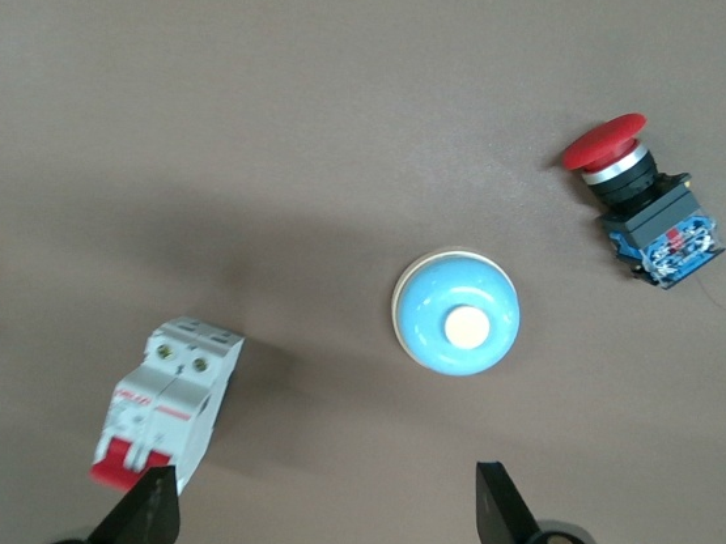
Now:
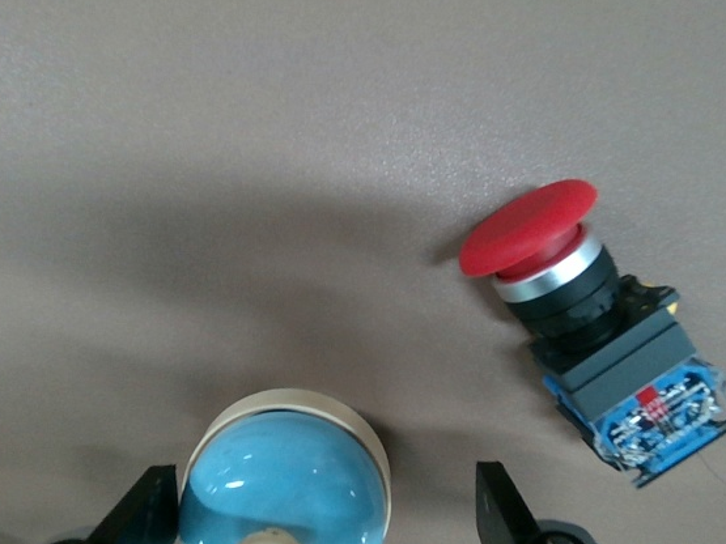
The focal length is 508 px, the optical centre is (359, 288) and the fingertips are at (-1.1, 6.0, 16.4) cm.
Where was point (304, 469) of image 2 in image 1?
[476, 280]
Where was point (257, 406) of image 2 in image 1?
[437, 254]
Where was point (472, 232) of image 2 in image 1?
[569, 146]
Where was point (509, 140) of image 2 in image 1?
[589, 95]
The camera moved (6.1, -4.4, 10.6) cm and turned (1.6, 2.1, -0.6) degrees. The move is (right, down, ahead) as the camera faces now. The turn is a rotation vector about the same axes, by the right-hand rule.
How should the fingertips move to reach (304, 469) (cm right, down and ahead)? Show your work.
Same point in image 1: (476, 280)
Lens distortion: small
Without the rotation = (476, 280) rotated by (-1.6, -2.1, 0.6) degrees = (457, 295)
Disparity in y = 295 - 469 = -174 px
Pixels from centre = 295 - 288 = 7 px
Depth = (focal length * move down - pixels from centre * move ahead) / disparity = (508 * (-4.4) - 7 * 10.6) / (-174) = (-2235.2 - 74.2) / (-174) = -2309.4 / (-174) = 13.3 cm
Right of the camera = (x - centre x) * depth / focal length = (304 - 359) * 13.3 / 508 = -1.4 cm
Down from the camera = (y - centre y) * depth / focal length = (469 - 288) * 13.3 / 508 = 4.7 cm
Offset = (right, down, depth) - fingertips = (-1.4, 4.7, 13.3) - (-1.1, 6.0, 16.4) = (-0.3, -1.3, -3.1) cm
Between the fingers? maybe
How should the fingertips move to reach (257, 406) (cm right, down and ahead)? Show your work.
Same point in image 1: (437, 254)
Lens distortion: small
Without the rotation = (437, 254) rotated by (-1.6, -2.1, 0.6) degrees = (418, 269)
Disparity in x = 418 - 257 = 161 px
Pixels from centre = 418 - 359 = 59 px
Depth = (focal length * move right - pixels from centre * move ahead) / disparity = (508 * 6.1 - 59 * 10.6) / 161 = (3098.8 - 625.4) / 161 = 2473.4 / 161 = 15.4 cm
Right of the camera = (x - centre x) * depth / focal length = (257 - 359) * 15.4 / 508 = -3.1 cm
Down from the camera = (y - centre y) * depth / focal length = (406 - 288) * 15.4 / 508 = 3.6 cm
Offset = (right, down, depth) - fingertips = (-3.1, 3.6, 15.4) - (-1.1, 6.0, 16.4) = (-2.0, -2.4, -1.0) cm
Between the fingers? no
